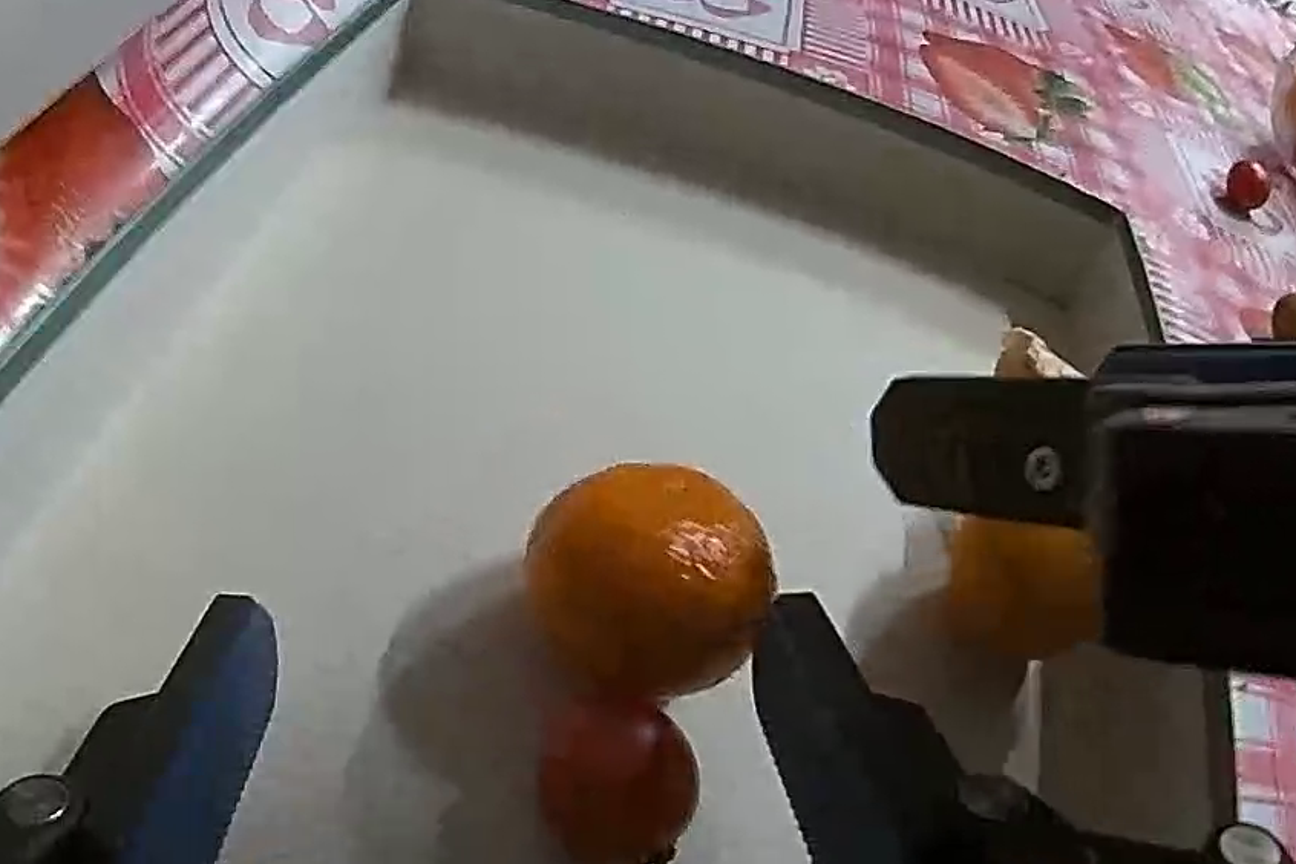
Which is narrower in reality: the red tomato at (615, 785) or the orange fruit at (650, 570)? red tomato
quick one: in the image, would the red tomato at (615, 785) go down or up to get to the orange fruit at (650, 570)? up
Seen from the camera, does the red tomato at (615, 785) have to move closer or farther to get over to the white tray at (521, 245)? farther
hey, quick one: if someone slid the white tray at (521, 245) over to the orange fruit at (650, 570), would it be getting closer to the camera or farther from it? closer
